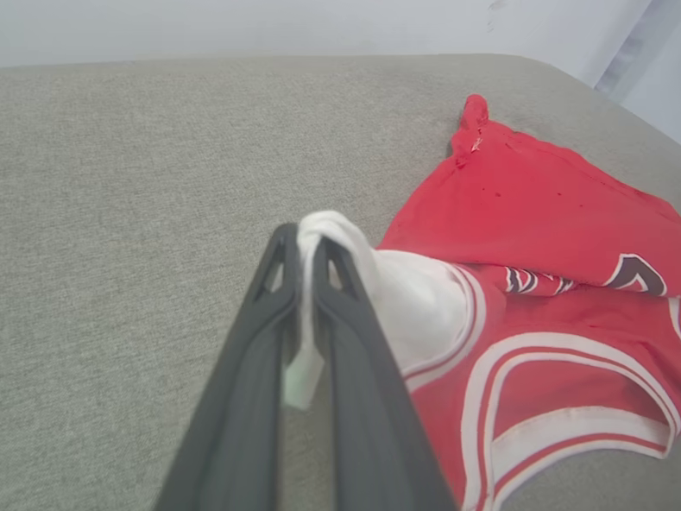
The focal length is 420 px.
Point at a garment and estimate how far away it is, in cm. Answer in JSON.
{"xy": [575, 319], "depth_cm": 26.8}
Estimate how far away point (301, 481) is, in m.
0.18
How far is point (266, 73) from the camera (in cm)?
44.3
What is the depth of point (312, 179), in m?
0.31
